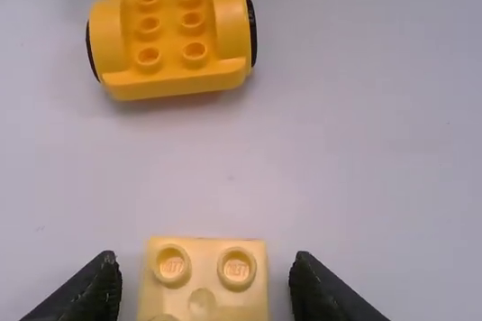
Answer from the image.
The gap from the gripper tips to the small yellow block seen at 204,305 is around 1.1 centimeters.
